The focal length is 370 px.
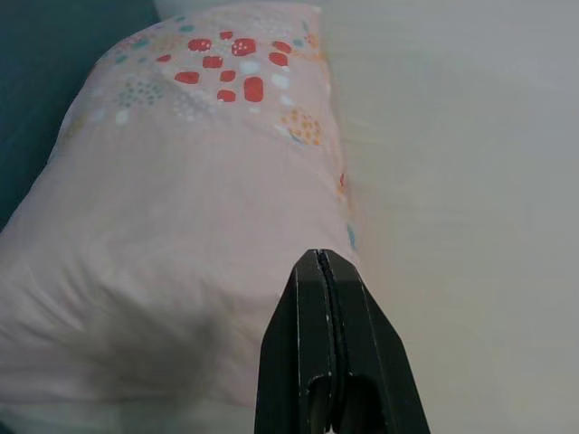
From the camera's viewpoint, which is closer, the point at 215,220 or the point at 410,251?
the point at 215,220

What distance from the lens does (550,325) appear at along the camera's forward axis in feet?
1.158

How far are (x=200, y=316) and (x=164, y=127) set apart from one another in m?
0.210

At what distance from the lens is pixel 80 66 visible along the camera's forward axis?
55.3 cm

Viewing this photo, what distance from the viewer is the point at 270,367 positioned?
0.070 m

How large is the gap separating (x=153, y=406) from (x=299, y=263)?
1.092ft

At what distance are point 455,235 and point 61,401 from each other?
17.35 inches

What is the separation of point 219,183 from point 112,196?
0.320ft

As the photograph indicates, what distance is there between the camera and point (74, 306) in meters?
0.298

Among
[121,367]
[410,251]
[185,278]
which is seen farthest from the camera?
[410,251]

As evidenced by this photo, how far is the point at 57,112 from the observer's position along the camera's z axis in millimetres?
510

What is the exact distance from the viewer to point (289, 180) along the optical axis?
348 mm

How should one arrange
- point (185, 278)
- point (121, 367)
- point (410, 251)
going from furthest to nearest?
point (410, 251), point (121, 367), point (185, 278)

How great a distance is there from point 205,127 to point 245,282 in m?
0.185

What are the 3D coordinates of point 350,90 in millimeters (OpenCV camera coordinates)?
(98, -201, 584)

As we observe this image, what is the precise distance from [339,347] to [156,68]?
47.4 centimetres

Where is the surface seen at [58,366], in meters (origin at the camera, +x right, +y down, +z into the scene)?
(-0.203, 0.130, 0.332)

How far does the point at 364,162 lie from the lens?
49.3 cm

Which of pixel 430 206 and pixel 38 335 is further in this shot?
pixel 430 206

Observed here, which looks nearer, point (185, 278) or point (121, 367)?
point (185, 278)

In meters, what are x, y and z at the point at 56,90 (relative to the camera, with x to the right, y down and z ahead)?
(-0.315, -0.175, 0.508)

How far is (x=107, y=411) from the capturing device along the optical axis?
36.3cm

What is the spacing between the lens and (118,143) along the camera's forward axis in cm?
38.7
